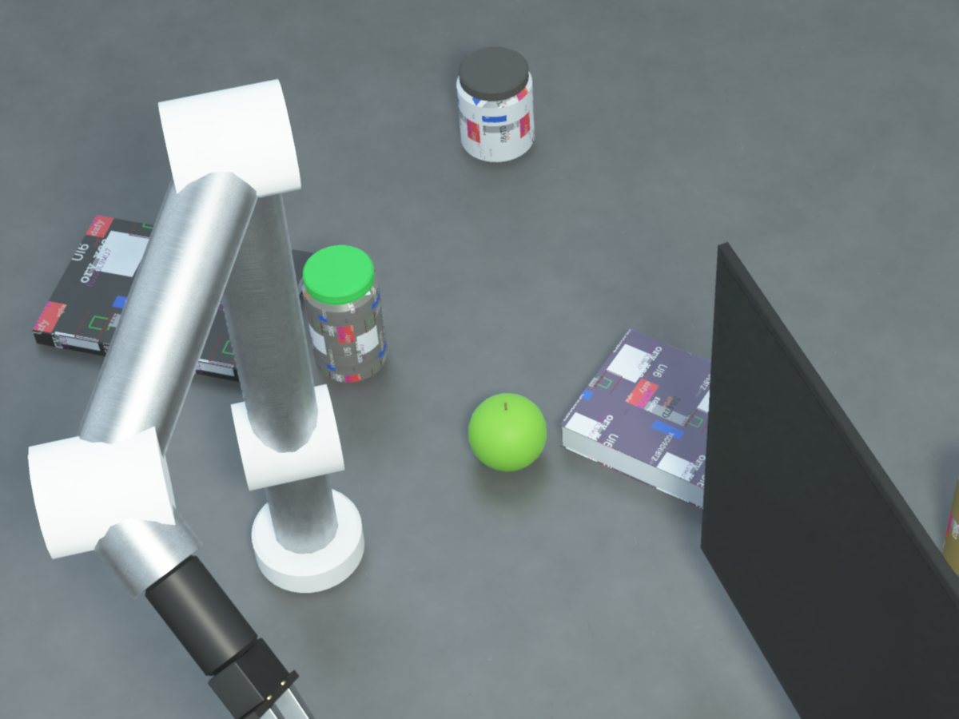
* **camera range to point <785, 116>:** 7.2 ft
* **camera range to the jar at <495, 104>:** 6.9 ft
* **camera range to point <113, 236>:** 6.9 ft
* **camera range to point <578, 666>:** 5.8 ft
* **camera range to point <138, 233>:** 6.9 ft
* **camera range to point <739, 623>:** 5.8 ft
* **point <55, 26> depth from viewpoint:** 7.8 ft
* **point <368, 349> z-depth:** 6.4 ft
